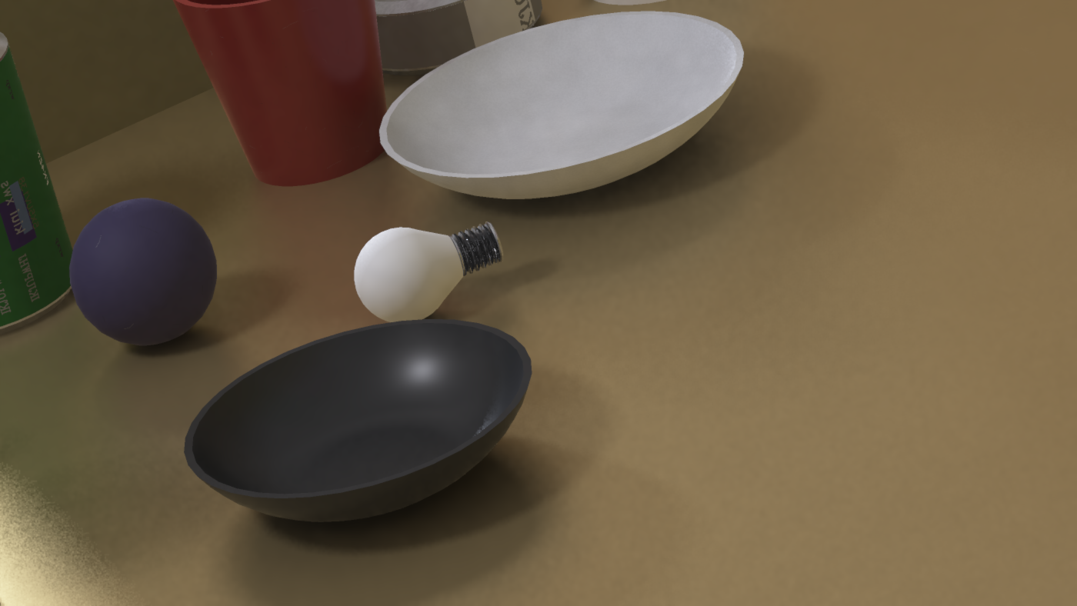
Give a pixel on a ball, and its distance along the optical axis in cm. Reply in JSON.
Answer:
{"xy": [143, 271], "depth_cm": 167.3}

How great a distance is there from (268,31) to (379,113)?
0.070m

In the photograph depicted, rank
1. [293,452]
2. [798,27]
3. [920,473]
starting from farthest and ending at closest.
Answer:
[798,27], [293,452], [920,473]

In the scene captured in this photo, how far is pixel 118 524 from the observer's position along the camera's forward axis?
1.578 meters

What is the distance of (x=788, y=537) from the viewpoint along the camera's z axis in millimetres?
1457

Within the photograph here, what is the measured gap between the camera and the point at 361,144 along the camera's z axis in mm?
1812

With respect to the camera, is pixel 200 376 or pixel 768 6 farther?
pixel 768 6

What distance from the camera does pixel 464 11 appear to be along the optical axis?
187.4cm

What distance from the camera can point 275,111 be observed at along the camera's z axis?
1794 mm

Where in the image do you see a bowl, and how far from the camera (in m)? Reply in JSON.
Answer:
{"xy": [361, 419], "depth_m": 1.596}

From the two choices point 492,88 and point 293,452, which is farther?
point 492,88

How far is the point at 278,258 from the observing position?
5.754 feet

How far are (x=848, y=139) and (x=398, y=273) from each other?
0.198 m

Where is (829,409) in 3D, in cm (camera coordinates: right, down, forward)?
(10.1, 3.7, 153.0)

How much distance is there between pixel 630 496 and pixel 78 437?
0.250 metres

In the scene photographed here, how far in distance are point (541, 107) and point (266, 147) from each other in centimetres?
11.4

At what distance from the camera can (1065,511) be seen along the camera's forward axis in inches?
56.25

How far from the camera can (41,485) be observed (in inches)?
63.83

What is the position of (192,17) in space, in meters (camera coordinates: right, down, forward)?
(-0.140, -0.116, 1.784)
